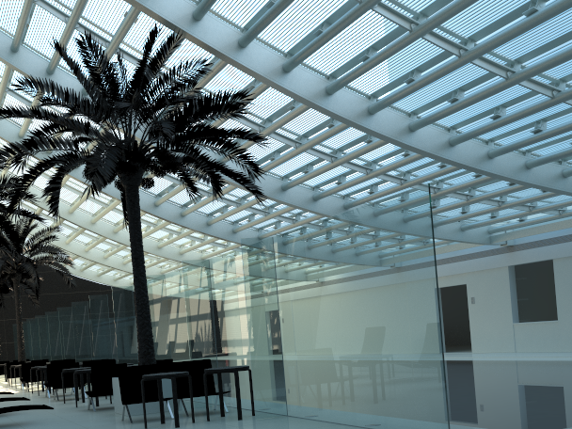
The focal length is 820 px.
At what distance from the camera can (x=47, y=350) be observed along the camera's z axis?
3224cm

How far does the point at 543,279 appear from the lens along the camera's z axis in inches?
1101

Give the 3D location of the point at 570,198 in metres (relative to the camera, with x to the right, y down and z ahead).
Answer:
(6.84, -0.31, 20.81)

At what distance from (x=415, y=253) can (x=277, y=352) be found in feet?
12.3

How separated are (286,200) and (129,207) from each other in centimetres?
804

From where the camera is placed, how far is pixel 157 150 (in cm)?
1597

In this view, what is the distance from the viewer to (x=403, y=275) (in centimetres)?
910

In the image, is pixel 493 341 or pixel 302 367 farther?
pixel 493 341

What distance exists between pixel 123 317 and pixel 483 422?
455 inches

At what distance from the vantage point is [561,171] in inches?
724

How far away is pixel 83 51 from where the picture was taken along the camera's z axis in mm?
15280

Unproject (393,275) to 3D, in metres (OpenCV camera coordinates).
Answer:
(1.19, 0.68, 9.27)

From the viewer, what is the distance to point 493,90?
48.3ft

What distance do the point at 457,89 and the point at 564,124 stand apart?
2018mm

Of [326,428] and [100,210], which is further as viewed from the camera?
[100,210]

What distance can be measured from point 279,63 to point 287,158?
4322 mm

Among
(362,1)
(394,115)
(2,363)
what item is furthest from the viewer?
(2,363)

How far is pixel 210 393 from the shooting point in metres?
12.8

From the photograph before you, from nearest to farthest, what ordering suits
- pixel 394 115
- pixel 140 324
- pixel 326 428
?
1. pixel 326 428
2. pixel 140 324
3. pixel 394 115

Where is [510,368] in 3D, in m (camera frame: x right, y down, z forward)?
(5.15, 3.55, 19.08)

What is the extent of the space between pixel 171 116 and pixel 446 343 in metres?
23.4

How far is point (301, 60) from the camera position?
50.6 ft

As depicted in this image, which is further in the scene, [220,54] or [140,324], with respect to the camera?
[220,54]
